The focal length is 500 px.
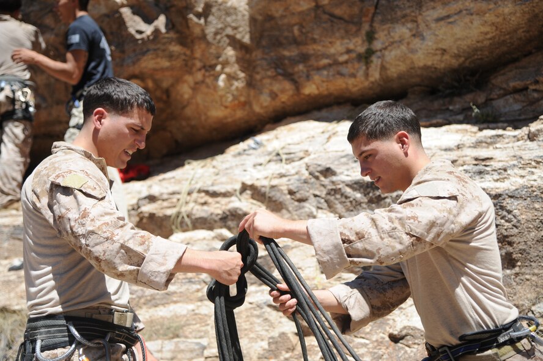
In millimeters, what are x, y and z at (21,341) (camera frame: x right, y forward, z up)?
(-1911, 3803, -1231)

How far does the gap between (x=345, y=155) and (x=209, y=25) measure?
250 cm

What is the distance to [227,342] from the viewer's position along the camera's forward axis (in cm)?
231

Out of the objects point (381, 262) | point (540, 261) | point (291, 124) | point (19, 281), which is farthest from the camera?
point (291, 124)

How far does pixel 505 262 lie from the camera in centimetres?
343

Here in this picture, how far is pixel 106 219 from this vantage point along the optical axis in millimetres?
2029

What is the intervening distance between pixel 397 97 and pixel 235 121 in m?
1.98

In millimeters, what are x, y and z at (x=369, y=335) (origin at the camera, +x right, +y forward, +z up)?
(693, 3531, -1099)

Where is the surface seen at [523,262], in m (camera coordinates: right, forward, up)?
(1.70, 3.35, -0.56)

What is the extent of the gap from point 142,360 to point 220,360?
0.43m

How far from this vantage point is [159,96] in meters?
6.47

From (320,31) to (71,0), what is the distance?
258 cm

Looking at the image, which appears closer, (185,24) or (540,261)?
(540,261)

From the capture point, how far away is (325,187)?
4480 mm

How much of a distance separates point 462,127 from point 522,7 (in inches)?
46.8

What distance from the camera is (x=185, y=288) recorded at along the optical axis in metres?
4.38

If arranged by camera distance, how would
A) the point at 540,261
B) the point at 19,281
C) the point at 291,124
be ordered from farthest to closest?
the point at 291,124, the point at 19,281, the point at 540,261

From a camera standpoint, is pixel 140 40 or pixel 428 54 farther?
pixel 140 40

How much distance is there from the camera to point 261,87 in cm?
585

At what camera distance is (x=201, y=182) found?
527 centimetres

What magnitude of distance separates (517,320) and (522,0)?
3364 millimetres

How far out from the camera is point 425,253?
225cm

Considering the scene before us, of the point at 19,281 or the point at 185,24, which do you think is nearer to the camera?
the point at 19,281
